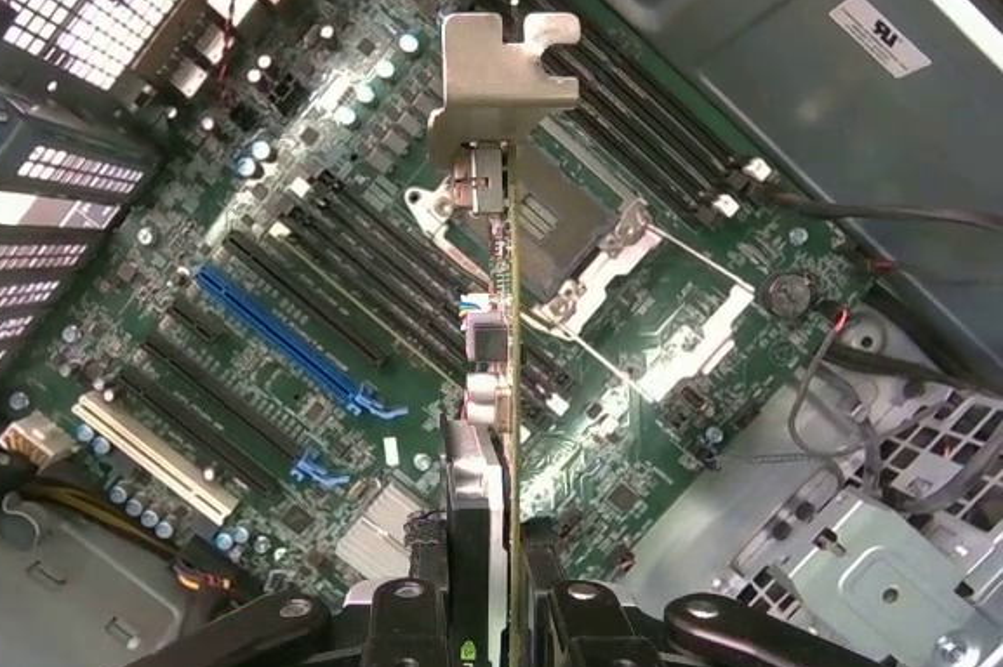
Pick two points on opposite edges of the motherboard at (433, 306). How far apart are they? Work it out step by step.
Physical size: about 30.6 cm
Opposite edges: (232, 560), (642, 43)
Apparent size = sqrt((642 - 232)^2 + (560 - 43)^2) = 660 px
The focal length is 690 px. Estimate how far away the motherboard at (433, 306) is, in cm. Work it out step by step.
Distance from the camera = focal length * physical size / apparent size = 690 * 30.6 / 660 = 32.0 cm
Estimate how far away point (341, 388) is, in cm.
31.6
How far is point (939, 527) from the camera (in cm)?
27.6
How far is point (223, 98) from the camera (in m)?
0.276
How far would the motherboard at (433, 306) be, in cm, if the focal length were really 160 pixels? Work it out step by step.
Distance from the camera = focal length * physical size / apparent size = 160 * 30.6 / 660 = 7.4 cm
